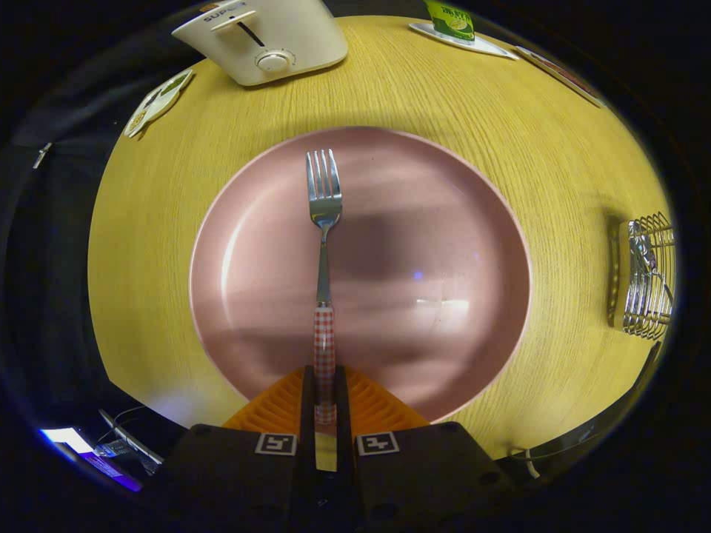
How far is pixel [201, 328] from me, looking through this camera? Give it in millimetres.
Approx. 128 mm.
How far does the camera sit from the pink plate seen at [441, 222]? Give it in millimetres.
Approx. 134 mm.
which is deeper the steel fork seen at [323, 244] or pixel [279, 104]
Pixel [279, 104].
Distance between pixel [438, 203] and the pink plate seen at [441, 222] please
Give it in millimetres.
Approx. 13 mm.
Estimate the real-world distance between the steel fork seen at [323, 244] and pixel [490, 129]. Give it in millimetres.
Approx. 167 mm.
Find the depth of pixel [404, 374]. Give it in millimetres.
Approx. 127 mm.
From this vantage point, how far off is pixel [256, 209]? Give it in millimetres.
Approx. 148 mm.
